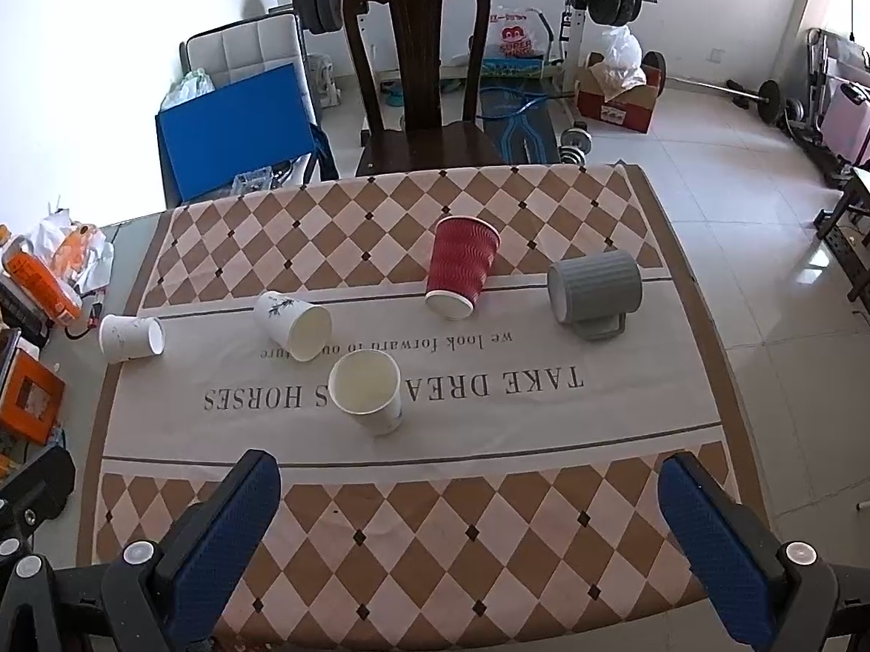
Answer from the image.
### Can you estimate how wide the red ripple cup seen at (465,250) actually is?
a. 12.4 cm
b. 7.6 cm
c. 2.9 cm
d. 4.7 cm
b. 7.6 cm

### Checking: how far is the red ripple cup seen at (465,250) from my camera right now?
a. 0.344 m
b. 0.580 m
b. 0.580 m

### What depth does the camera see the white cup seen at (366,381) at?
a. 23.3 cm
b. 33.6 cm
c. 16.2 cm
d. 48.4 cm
d. 48.4 cm

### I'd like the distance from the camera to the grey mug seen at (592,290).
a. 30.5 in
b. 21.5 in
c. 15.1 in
b. 21.5 in

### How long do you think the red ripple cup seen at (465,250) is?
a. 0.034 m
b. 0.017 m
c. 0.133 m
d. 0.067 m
c. 0.133 m

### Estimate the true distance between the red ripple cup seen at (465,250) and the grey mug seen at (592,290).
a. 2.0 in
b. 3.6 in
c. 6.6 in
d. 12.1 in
c. 6.6 in

